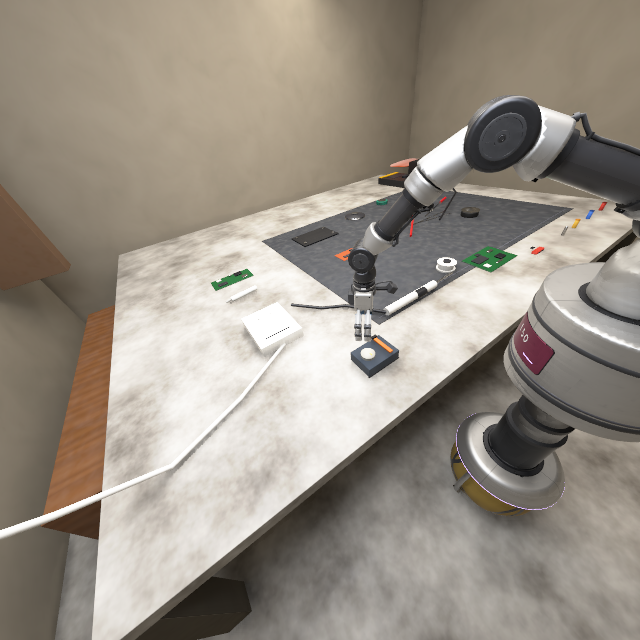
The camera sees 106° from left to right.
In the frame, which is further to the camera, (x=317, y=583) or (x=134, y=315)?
(x=134, y=315)

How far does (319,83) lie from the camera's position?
2.526 m

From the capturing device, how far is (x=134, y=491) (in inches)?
27.57

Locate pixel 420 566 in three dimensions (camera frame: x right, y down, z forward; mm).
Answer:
(425, 1043, 1022)

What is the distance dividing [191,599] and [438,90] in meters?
4.580

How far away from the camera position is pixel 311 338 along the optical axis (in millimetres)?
1086

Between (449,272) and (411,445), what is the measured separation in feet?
3.278

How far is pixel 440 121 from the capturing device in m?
3.052

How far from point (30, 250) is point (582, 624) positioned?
10.569 ft

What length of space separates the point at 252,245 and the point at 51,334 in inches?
67.47

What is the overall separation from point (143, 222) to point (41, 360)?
138.6 centimetres

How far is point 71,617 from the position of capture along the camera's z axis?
3.406 feet

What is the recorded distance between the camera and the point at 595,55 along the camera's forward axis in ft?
6.332

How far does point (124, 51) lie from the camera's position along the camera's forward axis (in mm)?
1761

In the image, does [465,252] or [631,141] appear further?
[631,141]

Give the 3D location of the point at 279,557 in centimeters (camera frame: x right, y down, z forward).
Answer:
(-18.4, 108.0, 109.8)

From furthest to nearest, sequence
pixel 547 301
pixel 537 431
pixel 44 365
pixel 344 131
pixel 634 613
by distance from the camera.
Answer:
pixel 344 131
pixel 44 365
pixel 634 613
pixel 537 431
pixel 547 301

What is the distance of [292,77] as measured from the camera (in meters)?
2.377

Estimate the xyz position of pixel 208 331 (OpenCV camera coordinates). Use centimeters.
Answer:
(-56.2, 5.8, 121.7)

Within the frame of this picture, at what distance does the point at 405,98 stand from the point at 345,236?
2.699 m

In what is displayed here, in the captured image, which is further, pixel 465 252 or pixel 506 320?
pixel 465 252

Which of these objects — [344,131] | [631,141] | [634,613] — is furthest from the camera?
[344,131]

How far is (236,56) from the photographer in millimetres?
2090
